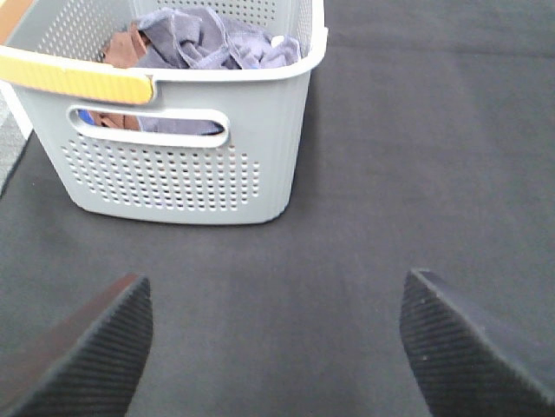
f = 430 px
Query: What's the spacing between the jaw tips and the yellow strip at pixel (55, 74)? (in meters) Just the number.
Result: 0.249
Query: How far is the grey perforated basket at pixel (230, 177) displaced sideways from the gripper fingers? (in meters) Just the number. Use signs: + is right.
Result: -0.036
